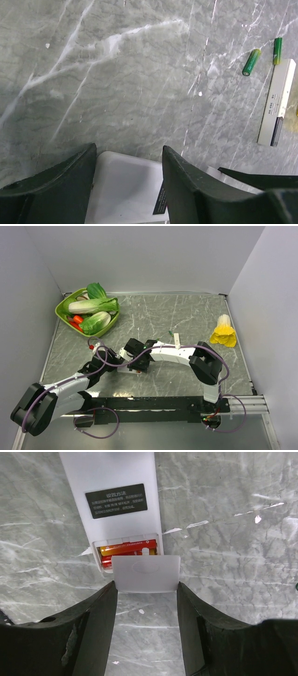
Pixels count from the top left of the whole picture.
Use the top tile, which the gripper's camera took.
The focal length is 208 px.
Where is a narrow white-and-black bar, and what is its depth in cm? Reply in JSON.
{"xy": [278, 102], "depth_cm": 34.7}
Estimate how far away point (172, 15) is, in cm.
18.3
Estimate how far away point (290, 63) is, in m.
0.344
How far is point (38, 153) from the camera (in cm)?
12.9
